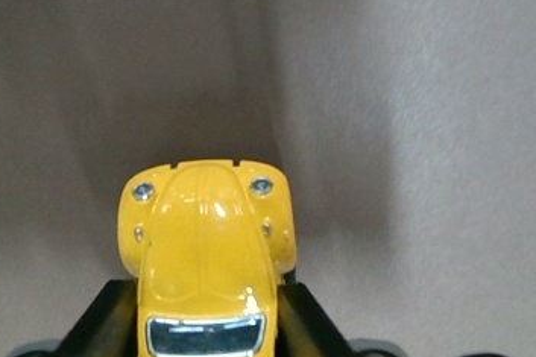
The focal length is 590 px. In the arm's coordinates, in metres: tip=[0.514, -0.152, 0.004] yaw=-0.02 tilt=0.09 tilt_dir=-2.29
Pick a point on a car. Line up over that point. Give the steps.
Car: pixel (205, 309)
Going straight down, the gripper lands at: (209, 306)
Offset right in the picture ≈ 0.003 m
Offset up in the picture ≈ 0.017 m
Picture right, in the arm's axes = (cos(yaw), sin(yaw)) = (cos(-0.02), sin(-0.02)) = (1.000, -0.020)
Picture up, in the arm's axes = (-sin(yaw), cos(yaw)) = (0.020, 1.000)
Move = offset right × picture right + offset up × picture up = 0.003 × (1.000, -0.020) + 0.017 × (0.020, 1.000) = (0.003, 0.017) m
New position = tip + move = (0.514, -0.152) + (0.003, 0.017) = (0.517, -0.135) m
Length of the move = √(0.003² + 0.017²) = 0.017 m
Already lined up (within 0.02 m)? 0.017 < 0.02, so yes
